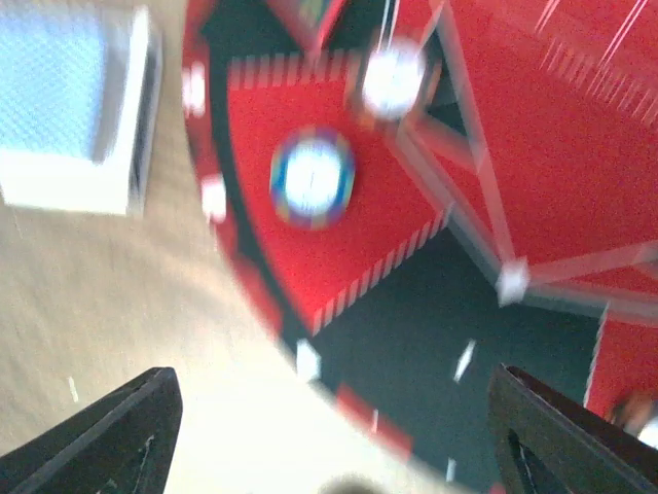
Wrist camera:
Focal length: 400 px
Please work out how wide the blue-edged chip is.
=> Close to 1.6 inches.
